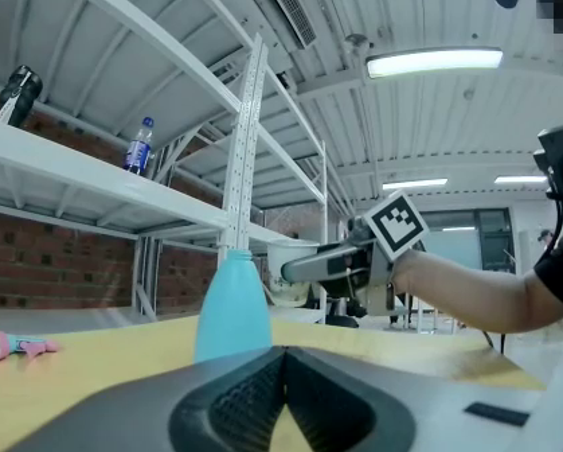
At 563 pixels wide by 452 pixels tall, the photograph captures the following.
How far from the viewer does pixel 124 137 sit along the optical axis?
80.0cm

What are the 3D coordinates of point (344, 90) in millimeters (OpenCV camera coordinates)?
(705, -1566, 2075)

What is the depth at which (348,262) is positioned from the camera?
243 mm

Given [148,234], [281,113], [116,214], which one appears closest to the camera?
[116,214]

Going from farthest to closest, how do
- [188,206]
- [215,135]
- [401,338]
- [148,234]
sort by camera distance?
1. [215,135]
2. [148,234]
3. [188,206]
4. [401,338]

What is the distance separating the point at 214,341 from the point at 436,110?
10.565 ft

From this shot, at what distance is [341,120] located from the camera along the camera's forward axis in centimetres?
255.7

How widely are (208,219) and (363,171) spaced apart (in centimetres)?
353.7

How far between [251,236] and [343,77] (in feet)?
6.65

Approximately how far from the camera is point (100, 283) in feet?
2.33

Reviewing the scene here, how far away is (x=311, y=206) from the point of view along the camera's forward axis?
11.010 feet

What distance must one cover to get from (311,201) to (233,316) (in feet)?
4.72

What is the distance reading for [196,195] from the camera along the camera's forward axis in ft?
4.20

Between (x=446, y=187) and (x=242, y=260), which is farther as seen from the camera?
(x=446, y=187)

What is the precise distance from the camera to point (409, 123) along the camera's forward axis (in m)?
2.38

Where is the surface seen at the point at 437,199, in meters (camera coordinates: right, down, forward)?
(3.933, -0.748, 4.385)

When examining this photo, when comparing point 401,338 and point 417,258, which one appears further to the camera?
point 401,338

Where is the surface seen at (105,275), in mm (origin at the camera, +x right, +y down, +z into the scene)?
(-797, 202, 737)

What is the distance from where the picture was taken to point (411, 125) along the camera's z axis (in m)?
2.42

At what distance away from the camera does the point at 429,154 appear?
293.8 cm

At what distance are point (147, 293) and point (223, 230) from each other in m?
0.62

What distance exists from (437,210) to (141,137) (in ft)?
19.63

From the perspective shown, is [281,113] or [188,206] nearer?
[188,206]
